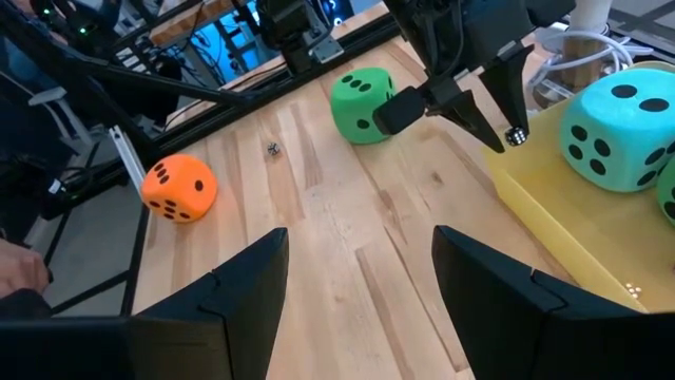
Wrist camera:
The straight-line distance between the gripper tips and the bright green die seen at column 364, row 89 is 38.0 centimetres.
